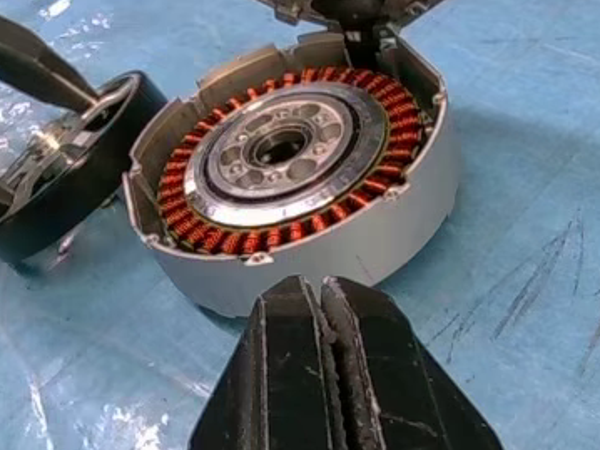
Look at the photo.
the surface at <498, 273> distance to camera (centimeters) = 17.0
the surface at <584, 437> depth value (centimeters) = 13.7
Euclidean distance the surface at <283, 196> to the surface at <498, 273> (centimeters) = 5.7
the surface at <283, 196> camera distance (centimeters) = 17.0
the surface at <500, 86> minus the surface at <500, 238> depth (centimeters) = 4.1
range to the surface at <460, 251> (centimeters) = 17.8
